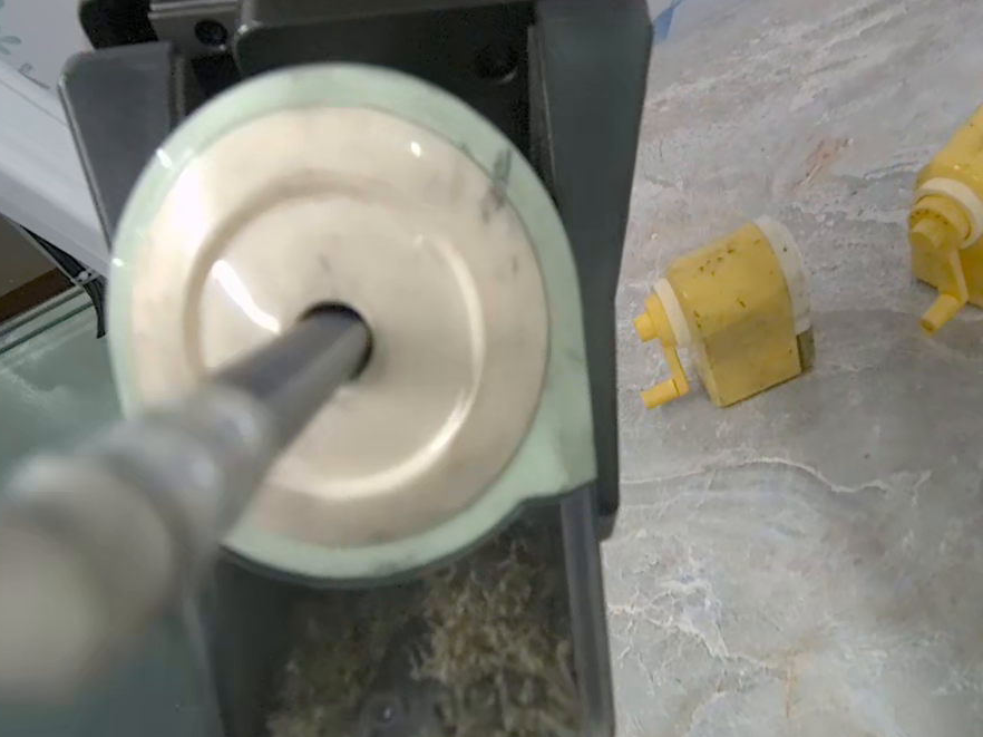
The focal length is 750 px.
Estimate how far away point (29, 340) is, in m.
0.758
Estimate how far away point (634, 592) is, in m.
0.388
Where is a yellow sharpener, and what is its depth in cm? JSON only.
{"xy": [724, 316], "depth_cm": 37.6}
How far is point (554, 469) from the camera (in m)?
0.091
